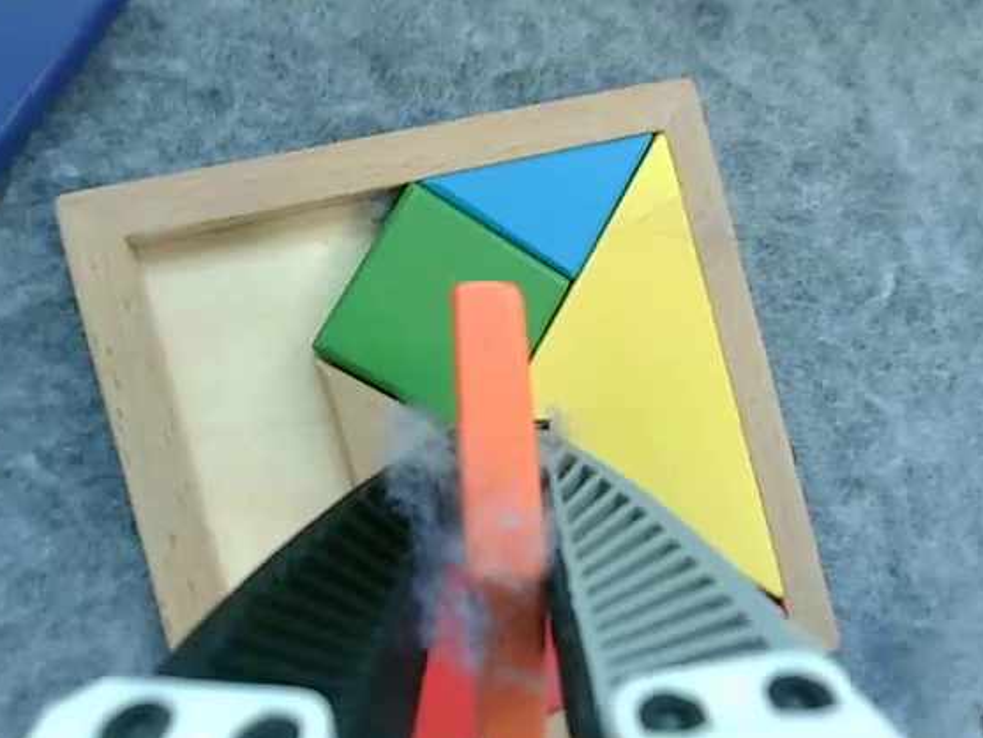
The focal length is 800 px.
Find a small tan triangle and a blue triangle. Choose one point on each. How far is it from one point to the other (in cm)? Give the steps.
Small tan triangle: pixel (364, 412), depth ≈ 14.2 cm
Blue triangle: pixel (23, 27), depth ≈ 13.0 cm
Gap in the image plane ≈ 8.3 cm
Depth gap = 14.2 - 13.0 = 1.2 cm
Straight-line distance = sqrt(gap in the image plane^2 + depth gap^2) = sqrt(8.3^2 + 1.2^2) = 8.4 cm
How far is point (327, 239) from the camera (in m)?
0.15
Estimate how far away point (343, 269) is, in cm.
14.6
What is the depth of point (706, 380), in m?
0.15
